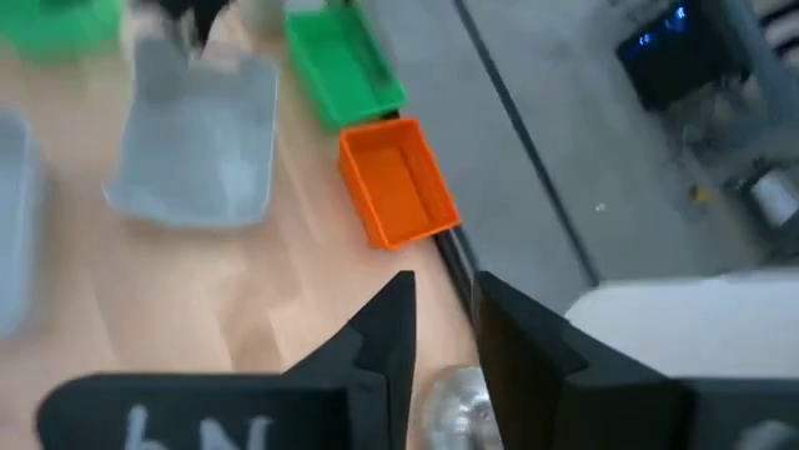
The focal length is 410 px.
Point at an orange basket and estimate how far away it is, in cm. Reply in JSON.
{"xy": [403, 200], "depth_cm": 56.0}
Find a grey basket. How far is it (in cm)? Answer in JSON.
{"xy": [192, 180], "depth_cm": 45.8}
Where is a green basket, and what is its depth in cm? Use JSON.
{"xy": [356, 91], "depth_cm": 57.8}
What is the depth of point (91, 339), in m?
0.381
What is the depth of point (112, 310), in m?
0.394
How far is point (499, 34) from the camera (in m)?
2.055
